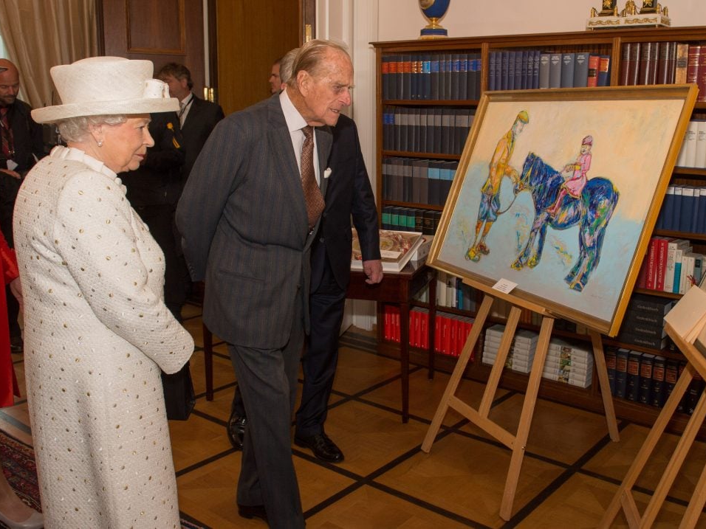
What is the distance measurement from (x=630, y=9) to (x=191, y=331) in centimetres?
334

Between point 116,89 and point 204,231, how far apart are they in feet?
2.40

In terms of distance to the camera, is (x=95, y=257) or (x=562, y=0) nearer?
(x=95, y=257)

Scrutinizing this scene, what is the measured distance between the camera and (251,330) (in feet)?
7.82

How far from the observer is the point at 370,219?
3292 mm

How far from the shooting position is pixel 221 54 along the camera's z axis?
597 centimetres

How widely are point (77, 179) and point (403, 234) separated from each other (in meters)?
2.35

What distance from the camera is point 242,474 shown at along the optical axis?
2.76 m

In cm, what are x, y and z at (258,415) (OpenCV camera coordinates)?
(-31, 49, 244)

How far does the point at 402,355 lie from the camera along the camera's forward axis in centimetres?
359

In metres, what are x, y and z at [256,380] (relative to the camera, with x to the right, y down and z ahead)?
(-0.31, 0.37, 2.43)

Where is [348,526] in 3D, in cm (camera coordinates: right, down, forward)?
(-1, 96, 278)

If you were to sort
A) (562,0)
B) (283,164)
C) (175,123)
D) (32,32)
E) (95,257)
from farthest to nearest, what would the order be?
(32,32), (175,123), (562,0), (283,164), (95,257)

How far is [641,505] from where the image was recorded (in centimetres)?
292

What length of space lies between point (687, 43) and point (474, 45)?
111 cm

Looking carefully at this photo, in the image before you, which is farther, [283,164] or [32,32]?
[32,32]

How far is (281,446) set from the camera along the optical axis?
2.46 m

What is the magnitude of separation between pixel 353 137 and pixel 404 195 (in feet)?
4.95

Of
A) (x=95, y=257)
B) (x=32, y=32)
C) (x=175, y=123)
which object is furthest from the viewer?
(x=32, y=32)

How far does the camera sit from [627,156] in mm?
2632

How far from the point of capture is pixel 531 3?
420 centimetres

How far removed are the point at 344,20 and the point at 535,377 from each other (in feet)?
9.52

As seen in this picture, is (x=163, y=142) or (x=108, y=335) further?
(x=163, y=142)
